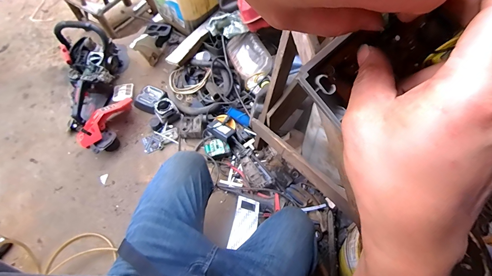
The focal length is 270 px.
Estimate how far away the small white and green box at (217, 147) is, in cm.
107.7
